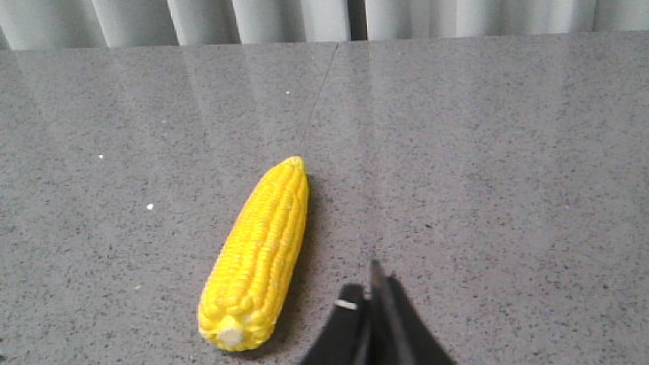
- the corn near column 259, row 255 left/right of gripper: Left
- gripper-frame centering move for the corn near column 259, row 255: 6.8 cm left, 9.9 cm down
